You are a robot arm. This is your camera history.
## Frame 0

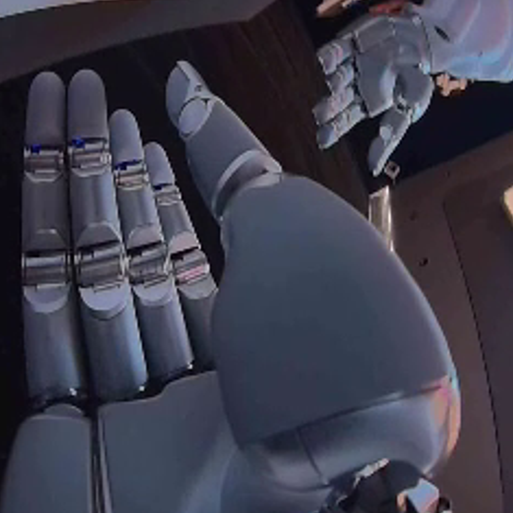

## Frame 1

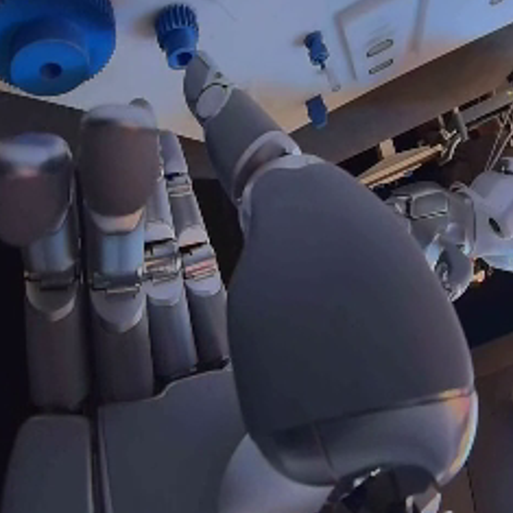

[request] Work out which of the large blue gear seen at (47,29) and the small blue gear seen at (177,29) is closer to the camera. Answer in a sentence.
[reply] Checking the large blue gear seen at (47,29) against the small blue gear seen at (177,29), the one with less depth is the large blue gear.
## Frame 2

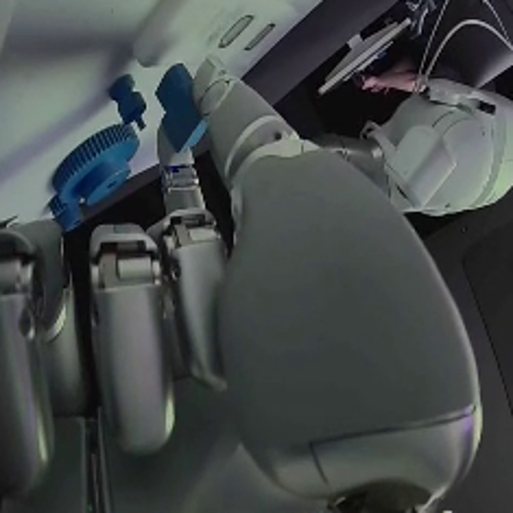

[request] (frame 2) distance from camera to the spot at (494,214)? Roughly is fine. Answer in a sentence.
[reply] The range from the camera to the spot at (494,214) is 7 ft.
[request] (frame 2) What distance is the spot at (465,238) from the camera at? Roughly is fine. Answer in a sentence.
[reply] The z-distance from the camera to the spot at (465,238) is 7 ft.
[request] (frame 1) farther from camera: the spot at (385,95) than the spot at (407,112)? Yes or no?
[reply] No
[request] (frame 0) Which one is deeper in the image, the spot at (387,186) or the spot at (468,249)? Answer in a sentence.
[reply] Between the spot at (468,249) and the spot at (387,186), the greater distance from the camera belongs to the spot at (387,186).
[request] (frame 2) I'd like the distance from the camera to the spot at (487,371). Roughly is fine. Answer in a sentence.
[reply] The spot at (487,371) appears at a camera distance of 4 ft.
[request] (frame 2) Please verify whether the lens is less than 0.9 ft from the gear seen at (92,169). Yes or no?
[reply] Yes
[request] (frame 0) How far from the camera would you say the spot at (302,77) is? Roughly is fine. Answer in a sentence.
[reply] Measured from the camera, the spot at (302,77) is 6 ft away.
